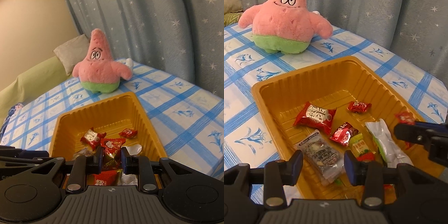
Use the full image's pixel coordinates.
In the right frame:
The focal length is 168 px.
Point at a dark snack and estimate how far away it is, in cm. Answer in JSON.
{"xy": [322, 157], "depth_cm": 22.4}
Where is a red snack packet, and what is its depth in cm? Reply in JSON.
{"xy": [315, 116], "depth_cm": 27.3}
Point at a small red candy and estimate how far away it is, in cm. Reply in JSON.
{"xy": [359, 107], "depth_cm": 31.2}
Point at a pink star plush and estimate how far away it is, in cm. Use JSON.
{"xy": [284, 22], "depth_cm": 33.9}
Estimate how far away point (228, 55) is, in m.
0.422
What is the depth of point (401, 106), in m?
0.262
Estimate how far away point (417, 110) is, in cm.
34.9
